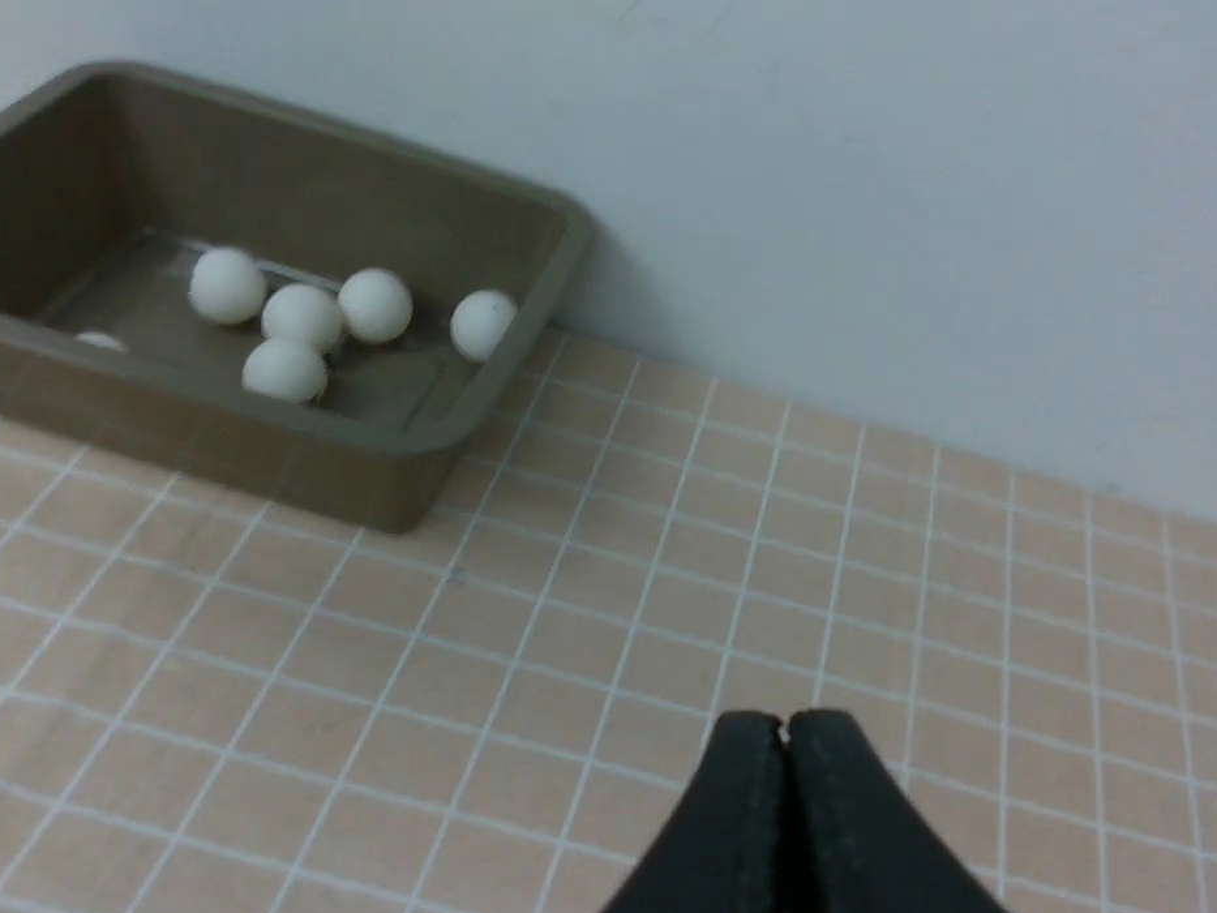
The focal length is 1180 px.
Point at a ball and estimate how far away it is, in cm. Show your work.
Pixel: (375, 298)
Opposite edges: (363, 270), (389, 340)
Apparent size = √((389 - 363)² + (340 - 270)²) = 75 px
Physical size ≈ 4.0 cm
Distance from the camera = focal length × physical size / apparent size = 1180 × 4.0 / 75 = 62.9 cm
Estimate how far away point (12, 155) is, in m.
0.597
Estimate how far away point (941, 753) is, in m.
0.564
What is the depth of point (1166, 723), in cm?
60.6
